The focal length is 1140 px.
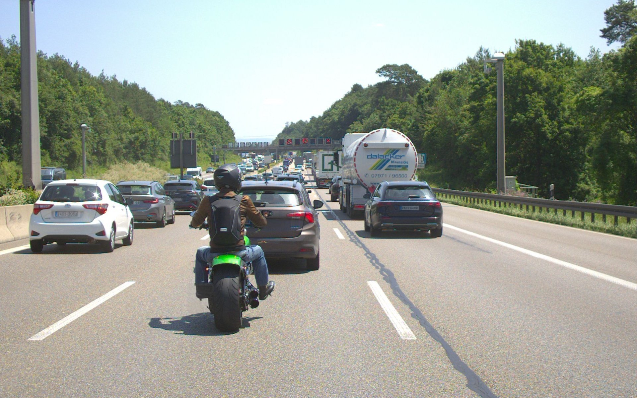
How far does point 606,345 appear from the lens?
34.4 feet

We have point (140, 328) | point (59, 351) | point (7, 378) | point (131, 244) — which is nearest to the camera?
point (7, 378)

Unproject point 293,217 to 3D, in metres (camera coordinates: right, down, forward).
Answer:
(-0.36, 0.35, 17.71)

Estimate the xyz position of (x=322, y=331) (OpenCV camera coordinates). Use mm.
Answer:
(58, 1344, 11278)

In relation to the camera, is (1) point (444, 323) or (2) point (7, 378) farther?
(1) point (444, 323)

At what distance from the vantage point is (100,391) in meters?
8.16

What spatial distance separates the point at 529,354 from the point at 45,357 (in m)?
4.15

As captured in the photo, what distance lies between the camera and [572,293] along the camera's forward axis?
15.3 m

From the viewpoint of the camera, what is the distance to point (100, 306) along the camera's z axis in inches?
525

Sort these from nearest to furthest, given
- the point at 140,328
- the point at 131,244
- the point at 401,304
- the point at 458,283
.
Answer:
the point at 140,328 → the point at 401,304 → the point at 458,283 → the point at 131,244

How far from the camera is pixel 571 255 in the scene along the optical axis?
2255 centimetres

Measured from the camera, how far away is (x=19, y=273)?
1798 centimetres

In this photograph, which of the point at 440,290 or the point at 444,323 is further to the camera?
the point at 440,290

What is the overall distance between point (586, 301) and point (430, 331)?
3.80m

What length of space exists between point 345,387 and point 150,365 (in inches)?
71.0

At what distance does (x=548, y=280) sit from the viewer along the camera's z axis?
56.0 feet

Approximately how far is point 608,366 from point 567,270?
10023 millimetres

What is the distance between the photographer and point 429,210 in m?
28.7

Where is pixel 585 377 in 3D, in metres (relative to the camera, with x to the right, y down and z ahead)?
(2.06, 1.40, 8.73)

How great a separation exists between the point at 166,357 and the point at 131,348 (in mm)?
550

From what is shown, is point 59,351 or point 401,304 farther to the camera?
point 401,304

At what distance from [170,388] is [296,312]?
470cm

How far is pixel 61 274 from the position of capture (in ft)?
58.4
